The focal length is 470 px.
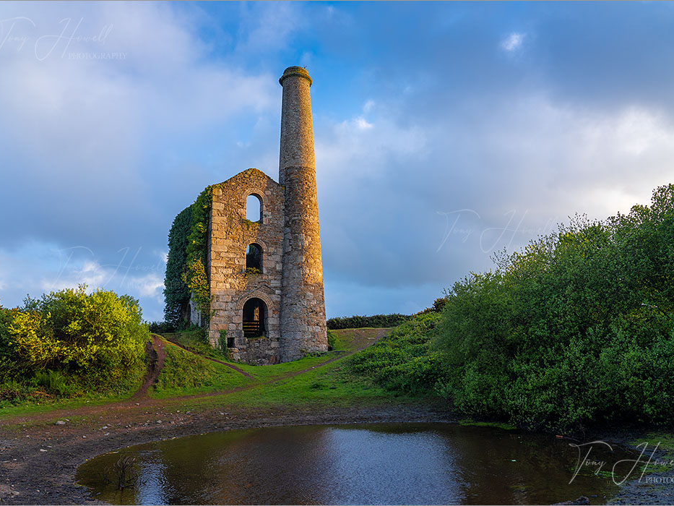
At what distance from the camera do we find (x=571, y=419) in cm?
1461

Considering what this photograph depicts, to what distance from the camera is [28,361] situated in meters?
20.4

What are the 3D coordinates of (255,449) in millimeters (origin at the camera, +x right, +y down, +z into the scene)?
(-2446, 5884, 14259)

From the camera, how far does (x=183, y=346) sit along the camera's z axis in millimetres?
29911

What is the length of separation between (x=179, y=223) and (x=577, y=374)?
105ft

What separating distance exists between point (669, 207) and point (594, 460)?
9694 mm

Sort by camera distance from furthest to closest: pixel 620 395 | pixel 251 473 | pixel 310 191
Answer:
pixel 310 191
pixel 620 395
pixel 251 473

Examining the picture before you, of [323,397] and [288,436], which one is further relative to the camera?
[323,397]

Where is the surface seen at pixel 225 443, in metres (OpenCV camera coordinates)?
(-3.55, 6.08, 15.21)

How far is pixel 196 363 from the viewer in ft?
85.3

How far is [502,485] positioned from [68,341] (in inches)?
754

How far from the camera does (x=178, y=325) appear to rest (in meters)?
36.4

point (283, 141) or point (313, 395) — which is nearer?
point (313, 395)

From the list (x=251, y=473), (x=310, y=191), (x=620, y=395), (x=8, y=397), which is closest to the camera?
(x=251, y=473)

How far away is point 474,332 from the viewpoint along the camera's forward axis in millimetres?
17711

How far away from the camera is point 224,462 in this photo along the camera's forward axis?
12797 mm

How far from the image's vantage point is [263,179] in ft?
116

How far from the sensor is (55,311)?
2179 cm

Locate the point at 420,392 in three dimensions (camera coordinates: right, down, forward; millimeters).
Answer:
(3856, 6450, 21842)

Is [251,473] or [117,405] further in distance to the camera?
[117,405]

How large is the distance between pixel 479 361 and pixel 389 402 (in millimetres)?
5015

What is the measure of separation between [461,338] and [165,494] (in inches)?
474

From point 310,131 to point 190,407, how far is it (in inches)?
911
